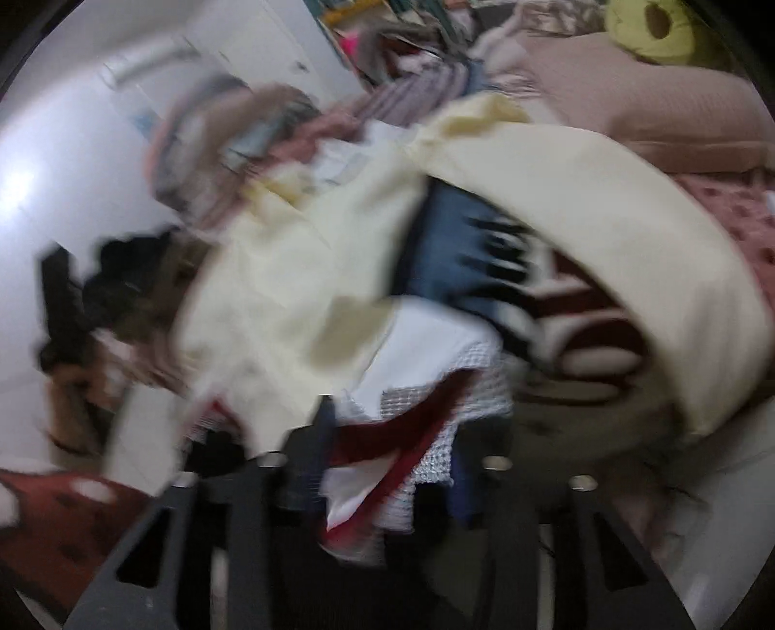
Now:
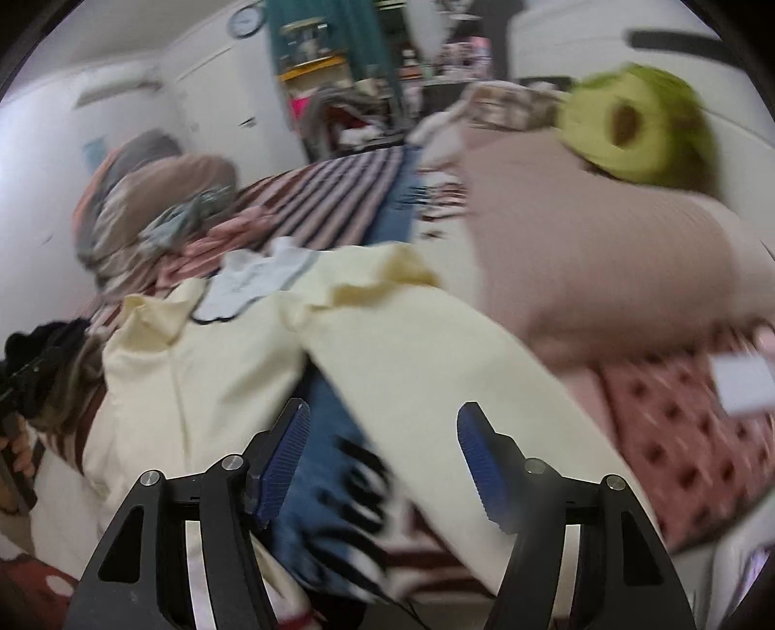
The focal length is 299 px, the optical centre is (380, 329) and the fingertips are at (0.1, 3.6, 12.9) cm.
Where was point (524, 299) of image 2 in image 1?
[600, 114]
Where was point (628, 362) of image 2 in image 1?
[695, 174]
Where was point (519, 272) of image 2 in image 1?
[593, 103]
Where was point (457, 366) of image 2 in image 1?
[563, 157]
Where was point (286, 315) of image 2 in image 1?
[404, 150]
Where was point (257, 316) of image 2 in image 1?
[376, 161]
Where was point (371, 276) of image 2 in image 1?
[476, 113]
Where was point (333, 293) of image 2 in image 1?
[443, 130]
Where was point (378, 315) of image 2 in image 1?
[488, 141]
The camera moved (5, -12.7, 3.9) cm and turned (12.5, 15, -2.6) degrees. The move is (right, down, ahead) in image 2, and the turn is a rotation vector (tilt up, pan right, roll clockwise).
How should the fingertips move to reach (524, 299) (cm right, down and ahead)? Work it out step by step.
In image 1: (600, 114)
Lens distortion: too large to triangulate
Estimated depth ≈ 21.7 cm
Right of the camera ≈ 11.5 cm
Down from the camera ≈ -2.4 cm
From the fingertips = (right, down, depth) - fingertips = (11.5, -2.4, 21.7) - (0.1, 3.6, 12.9) = (11.4, -6.0, 8.8) cm
Between the fingers? no
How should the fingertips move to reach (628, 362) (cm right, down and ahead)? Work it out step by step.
In image 1: (695, 174)
Lens distortion: too large to triangulate
Estimated depth ≈ 19.1 cm
Right of the camera ≈ 21.6 cm
Down from the camera ≈ 2.8 cm
From the fingertips = (right, down, depth) - fingertips = (21.6, 2.8, 19.1) - (0.1, 3.6, 12.9) = (21.5, -0.8, 6.2) cm
Between the fingers? no
